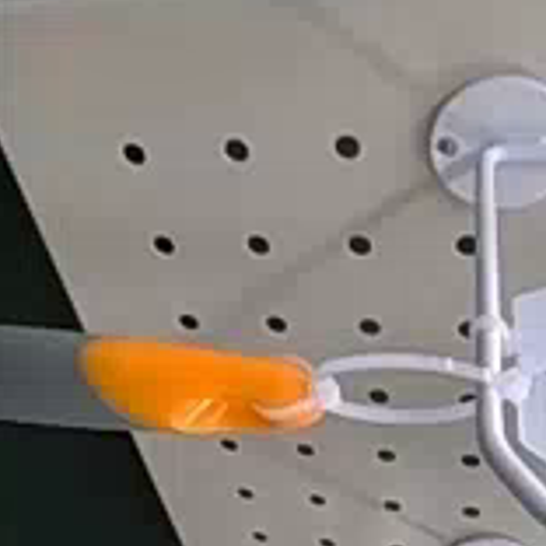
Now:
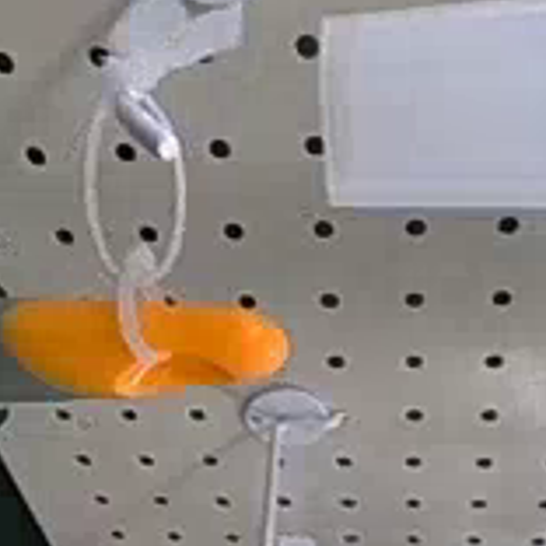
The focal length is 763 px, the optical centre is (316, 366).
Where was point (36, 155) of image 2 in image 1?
[277, 324]
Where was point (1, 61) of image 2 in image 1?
[257, 243]
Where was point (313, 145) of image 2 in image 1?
out of view
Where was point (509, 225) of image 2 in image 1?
out of view
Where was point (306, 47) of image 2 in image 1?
out of view
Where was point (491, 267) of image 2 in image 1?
out of view
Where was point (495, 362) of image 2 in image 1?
out of view
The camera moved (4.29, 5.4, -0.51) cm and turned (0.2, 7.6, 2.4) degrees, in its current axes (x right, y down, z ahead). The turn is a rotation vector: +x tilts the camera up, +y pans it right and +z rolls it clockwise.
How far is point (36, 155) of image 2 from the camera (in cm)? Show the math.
Same point in image 1: (277, 324)
Lens distortion: small
Without the rotation = (277, 324) rotated by (-0.2, -7.6, -2.4) degrees = (173, 330)
Disparity in y = 330 - 155 = 175 px
Pixels from centre = 330 - 366 = -36 px
Depth = (focal length * move down - pixels from centre * move ahead) / disparity = (763 * 5.4 - (-36) * (-0.51)) / 175 = (4120.2 - 18.36) / 175 = 4101.84 / 175 = 23.4 cm
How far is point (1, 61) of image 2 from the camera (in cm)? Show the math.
Same point in image 1: (257, 243)
Lens distortion: small
Without the rotation = (257, 243) rotated by (-0.2, -7.6, -2.4) degrees = (148, 248)
Disparity in y = 248 - 61 = 187 px
Pixels from centre = 248 - 366 = -118 px
Depth = (focal length * move down - pixels from centre * move ahead) / disparity = (763 * 5.4 - (-118) * (-0.51)) / 187 = (4120.2 - 60.18) / 187 = 4060.02 / 187 = 21.7 cm
